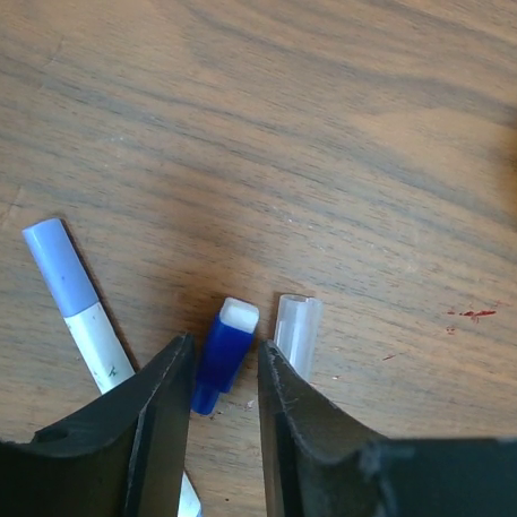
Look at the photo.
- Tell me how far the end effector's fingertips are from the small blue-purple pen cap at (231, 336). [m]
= 0.007
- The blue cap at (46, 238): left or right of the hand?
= left
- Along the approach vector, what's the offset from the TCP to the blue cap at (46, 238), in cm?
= 1.8
